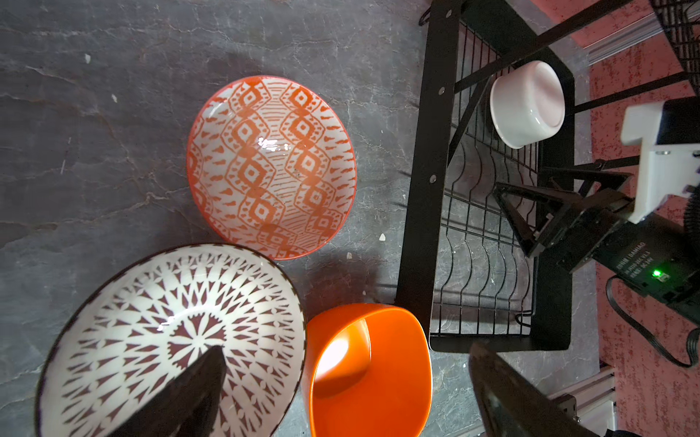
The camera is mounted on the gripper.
**Suppose two copies of the dish rack near (477, 293) slid sideways at the same speed in opposite directions. Which way, right or left, is the one that exits the photo first going?**
Right.

**To push the black-patterned white round bowl near (200, 296) out of the shot without it ever being centred, should the camera turn right or left?**
Right.

